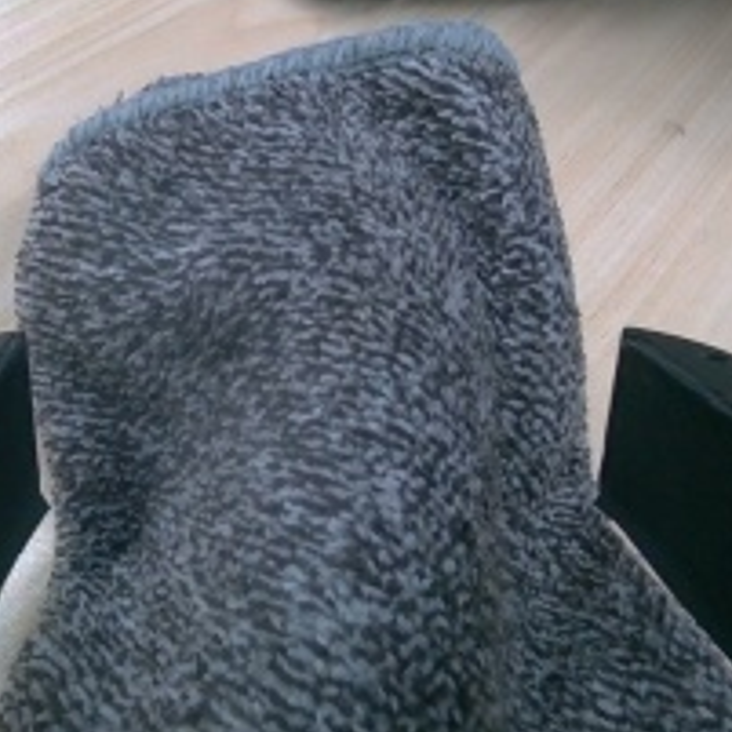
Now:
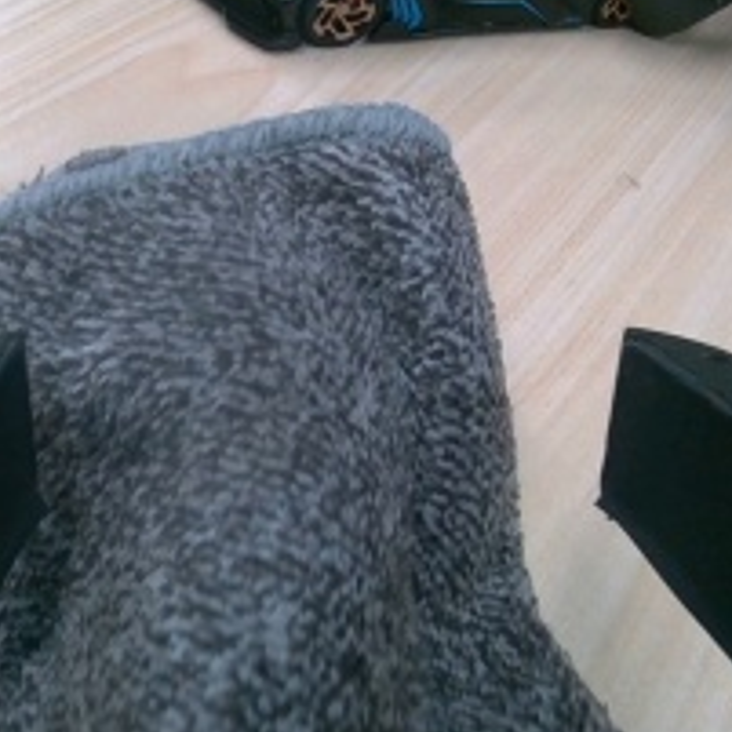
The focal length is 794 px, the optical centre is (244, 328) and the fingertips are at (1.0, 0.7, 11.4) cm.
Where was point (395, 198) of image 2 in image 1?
[475, 110]
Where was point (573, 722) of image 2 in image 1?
[652, 614]
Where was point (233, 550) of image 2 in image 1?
[341, 424]
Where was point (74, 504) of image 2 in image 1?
[166, 405]
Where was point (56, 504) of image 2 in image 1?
[146, 408]
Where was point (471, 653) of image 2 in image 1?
[546, 556]
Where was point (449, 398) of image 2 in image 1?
[527, 305]
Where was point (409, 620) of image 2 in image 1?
[498, 509]
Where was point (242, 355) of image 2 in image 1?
[339, 248]
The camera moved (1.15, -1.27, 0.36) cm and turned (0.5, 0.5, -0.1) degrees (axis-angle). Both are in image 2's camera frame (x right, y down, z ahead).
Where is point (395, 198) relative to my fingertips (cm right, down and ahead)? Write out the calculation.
In image 1: (475, 110)
Lens distortion: small
With the camera's turn undone = (475, 110) rotated by (-0.5, -0.5, 0.1) degrees = (467, 118)
Shift in y = 118 - 198 = -80 px
Pixels from centre = 118 - 328 = -210 px
Depth = (focal length * move down - pixels from centre * move ahead) / shift = (794 * (-1.27) - (-210) * 0.36) / (-80) = (-1008.38 - (-75.6)) / (-80) = -932.78 / (-80) = 11.7 cm
Right of the camera = (x - centre x) * depth / focal length = (395 - 244) * 11.7 / 794 = 2.2 cm
Down from the camera = (y - centre y) * depth / focal length = (198 - 328) * 11.7 / 794 = -1.9 cm
From the fingertips = (right, down, depth) - fingertips = (2.2, -1.9, 11.7) - (1.0, 0.7, 11.4) = (1.2, -2.6, 0.3) cm
Would closing now pinch that exact spot? no
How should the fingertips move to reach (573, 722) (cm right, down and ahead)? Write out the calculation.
In image 1: (652, 614)
Lens distortion: small
With the camera's turn undone = (652, 614) rotated by (-0.5, -0.5, 0.1) degrees = (644, 621)
Shift in y = 621 - 722 = -101 px
Pixels from centre = 621 - 328 = 293 px
Depth = (focal length * move down - pixels from centre * move ahead) / shift = (794 * (-1.27) - 293 * 0.36) / (-101) = (-1008.38 - 105.48) / (-101) = -1113.86 / (-101) = 11.0 cm
Right of the camera = (x - centre x) * depth / focal length = (573 - 244) * 11.0 / 794 = 4.6 cm
Down from the camera = (y - centre y) * depth / focal length = (722 - 328) * 11.0 / 794 = 5.5 cm
From the fingertips = (right, down, depth) - fingertips = (4.6, 5.5, 11.0) - (1.0, 0.7, 11.4) = (3.6, 4.8, -0.4) cm
Would closing now pinch that exact spot? no
